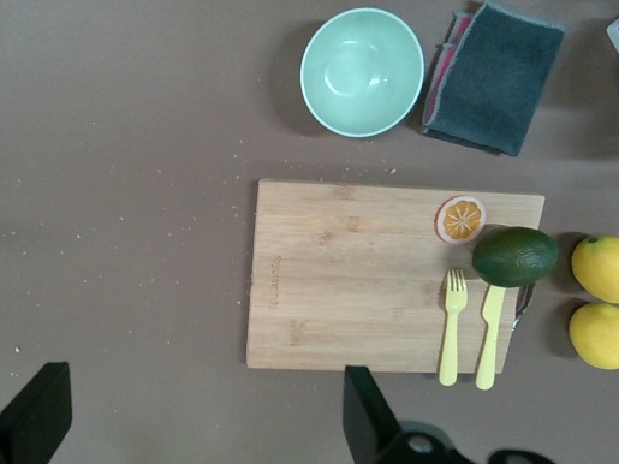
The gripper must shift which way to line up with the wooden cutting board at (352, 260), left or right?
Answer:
Right, no doubt.
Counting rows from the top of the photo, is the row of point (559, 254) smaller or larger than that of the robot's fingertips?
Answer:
The row number is smaller for point (559, 254).
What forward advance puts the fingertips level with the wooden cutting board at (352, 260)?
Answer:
It's 36.9 centimeters.
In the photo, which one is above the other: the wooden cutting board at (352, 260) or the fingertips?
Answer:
In the photo, the wooden cutting board at (352, 260) is above the fingertips.
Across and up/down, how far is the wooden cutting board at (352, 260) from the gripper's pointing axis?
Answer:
The gripper should go 14.3 centimeters to the right and 4.4 centimeters down.
